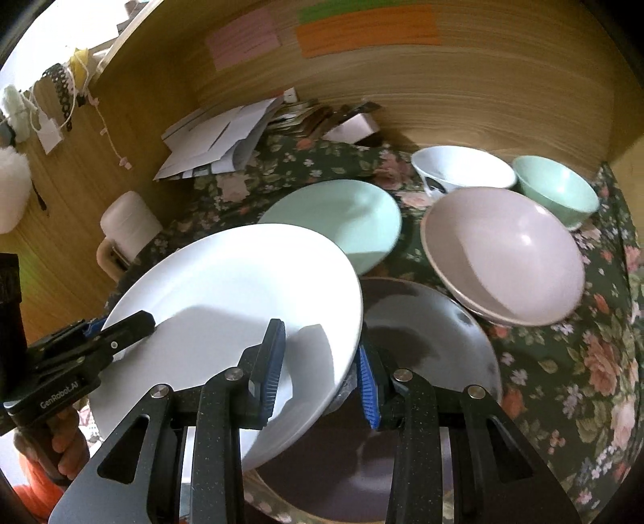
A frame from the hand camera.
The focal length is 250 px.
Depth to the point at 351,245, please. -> About 10.7 inches.
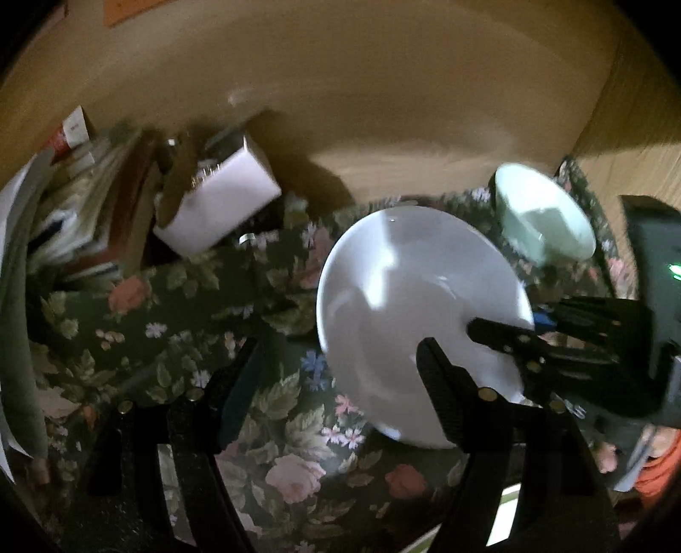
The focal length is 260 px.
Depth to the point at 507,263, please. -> About 6.0 inches.
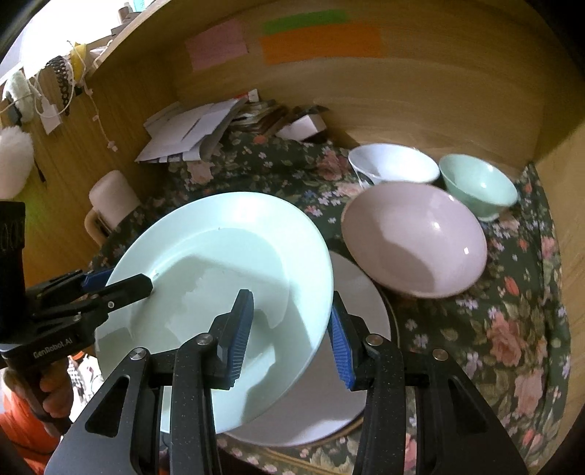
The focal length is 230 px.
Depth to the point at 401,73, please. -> About 9.7 inches.
